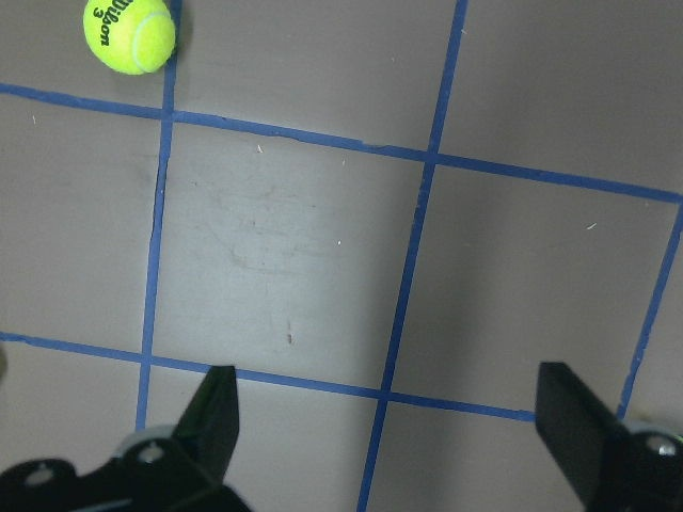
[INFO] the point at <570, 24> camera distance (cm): 42.6
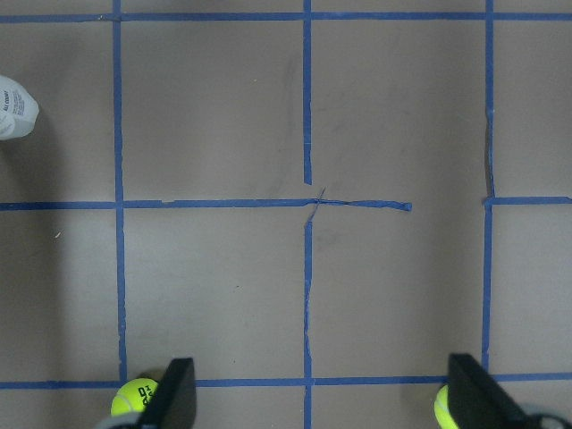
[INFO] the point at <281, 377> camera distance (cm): 55.1
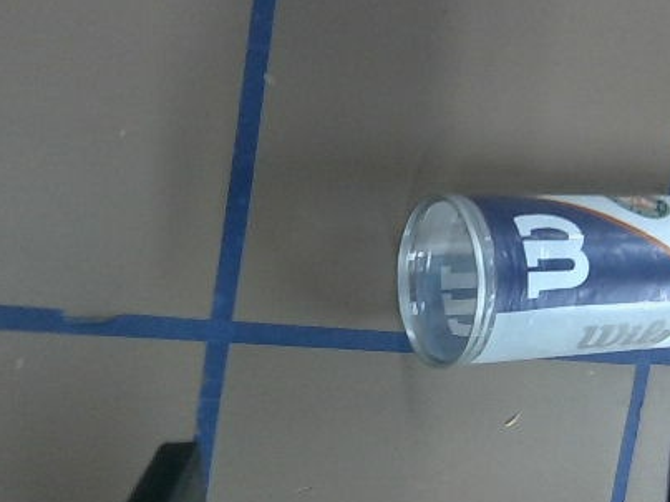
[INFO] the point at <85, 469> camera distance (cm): 32.8
